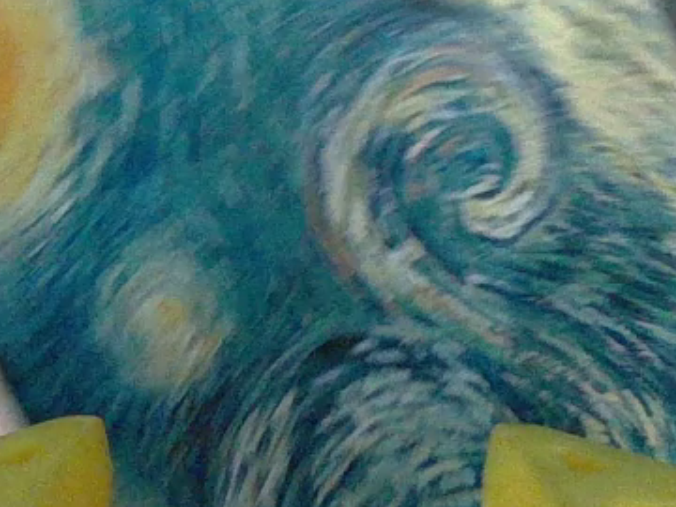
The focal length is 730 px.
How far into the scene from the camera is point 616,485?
76 millimetres

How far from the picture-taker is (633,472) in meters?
0.079

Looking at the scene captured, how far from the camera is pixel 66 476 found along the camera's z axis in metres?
0.079

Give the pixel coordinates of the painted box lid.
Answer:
(436, 119)

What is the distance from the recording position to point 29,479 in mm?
73
